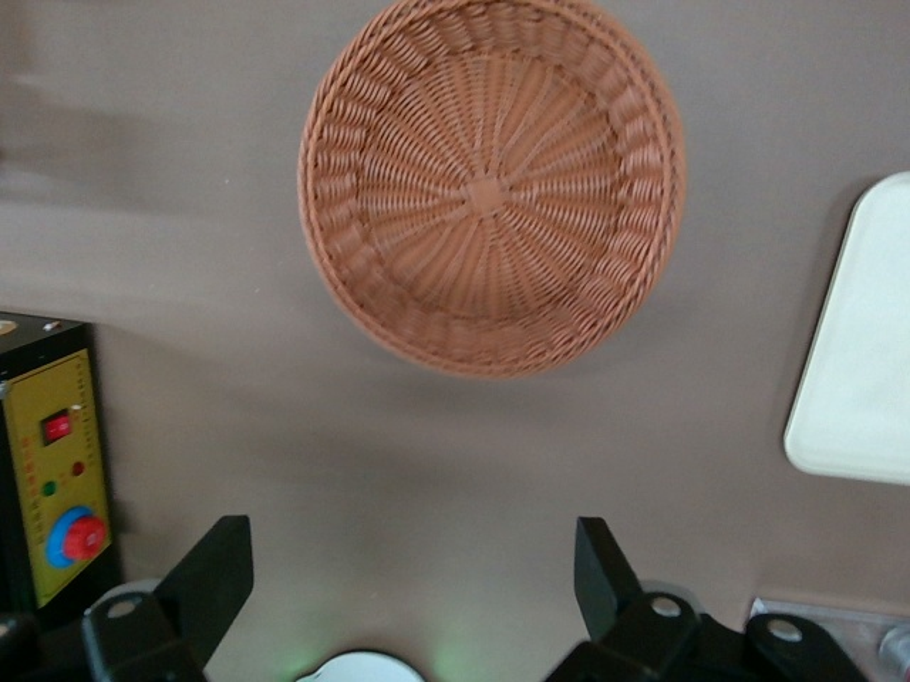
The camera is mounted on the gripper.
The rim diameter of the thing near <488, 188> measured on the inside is 27 centimeters.
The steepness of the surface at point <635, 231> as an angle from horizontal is 58 deg.
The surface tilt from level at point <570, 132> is 4 deg.
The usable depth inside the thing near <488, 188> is 5 centimeters.
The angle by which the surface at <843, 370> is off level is 0 deg.
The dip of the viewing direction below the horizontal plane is 72 deg.
